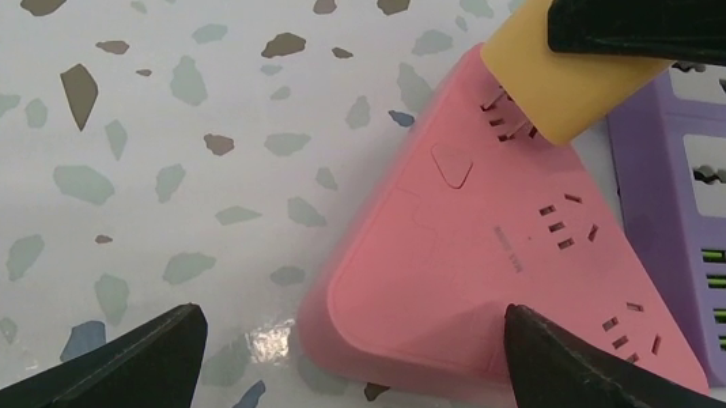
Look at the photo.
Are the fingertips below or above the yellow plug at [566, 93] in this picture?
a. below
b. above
a
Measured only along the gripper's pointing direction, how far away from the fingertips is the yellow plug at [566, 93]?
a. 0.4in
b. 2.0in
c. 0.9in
b
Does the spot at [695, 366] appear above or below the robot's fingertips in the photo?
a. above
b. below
b
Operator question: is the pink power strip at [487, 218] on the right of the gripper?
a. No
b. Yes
b
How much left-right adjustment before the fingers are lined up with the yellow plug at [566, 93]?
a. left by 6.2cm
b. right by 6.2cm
b
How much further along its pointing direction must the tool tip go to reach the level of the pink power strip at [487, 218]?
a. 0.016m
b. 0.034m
b
